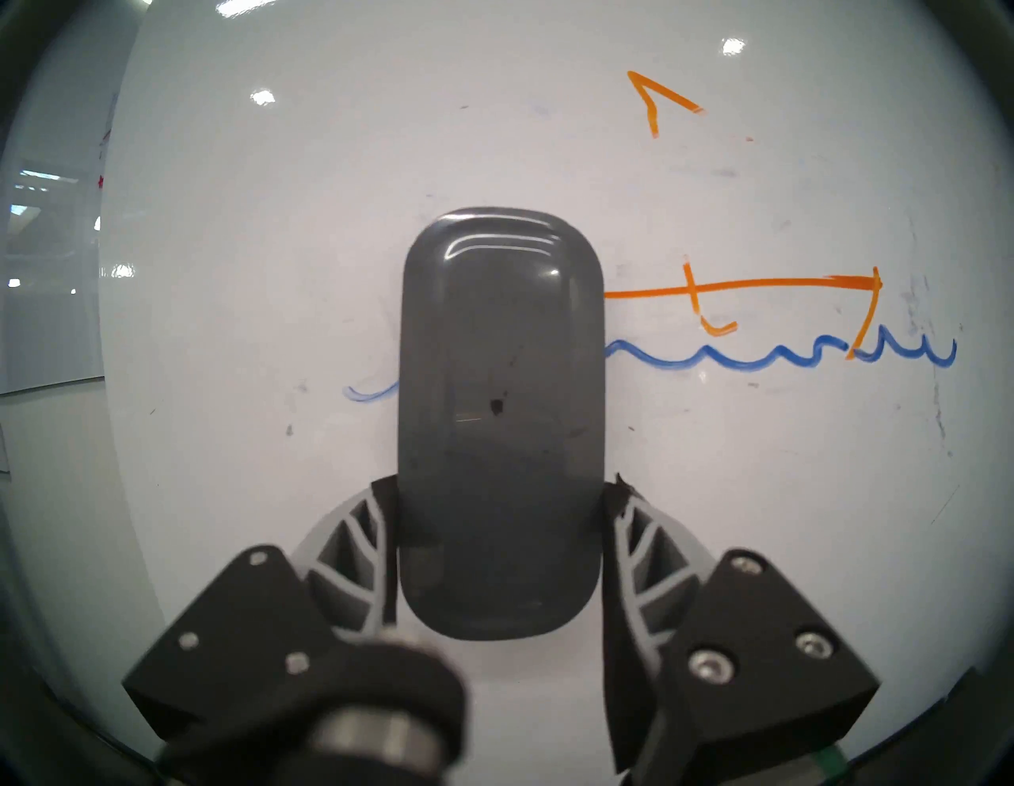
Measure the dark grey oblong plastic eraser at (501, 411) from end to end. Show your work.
True span ≈ 13.0 cm
Opposite edges: (499, 638), (503, 208)
Span in pixels = √((503 − 499)² + (638 − 208)²) = 430 px
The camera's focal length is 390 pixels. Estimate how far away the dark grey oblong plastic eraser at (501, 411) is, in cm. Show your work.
Depth = focal length × true span ÷ span in pixels = 390 × 13.0 ÷ 430 = 11.8 cm
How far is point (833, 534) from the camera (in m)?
0.13
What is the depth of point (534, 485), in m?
0.11
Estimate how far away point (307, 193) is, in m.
0.14
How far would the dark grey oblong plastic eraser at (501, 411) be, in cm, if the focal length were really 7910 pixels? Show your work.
Depth = focal length × true span ÷ span in pixels = 7910 × 13.0 ÷ 430 = 239.1 cm
